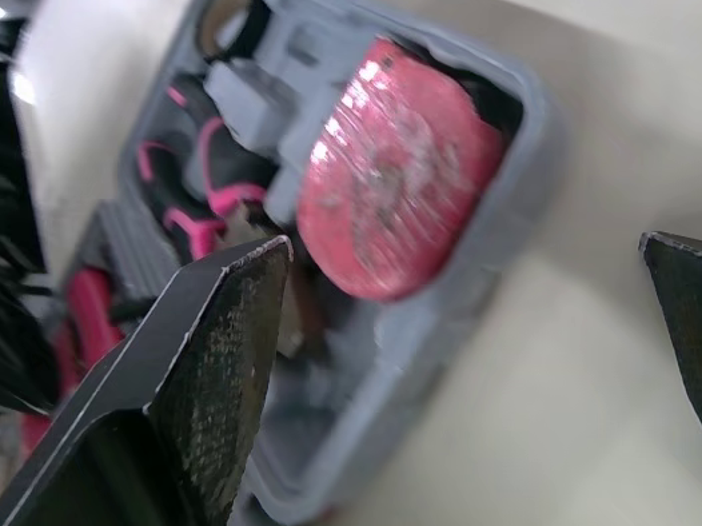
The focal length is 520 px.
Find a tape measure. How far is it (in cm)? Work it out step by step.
Position in the image: (397, 167)
Edge pixels: (335, 281), (450, 78)
Span in the image = √((450 − 335)² + (281 − 78)²) = 233 px
Real span ≈ 5.2 cm
Depth = focal length × real span ÷ span in the image = 520 × 5.2 ÷ 233 = 11.6 cm
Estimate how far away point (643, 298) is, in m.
0.094
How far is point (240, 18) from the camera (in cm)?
19.0
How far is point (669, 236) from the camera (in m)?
0.090
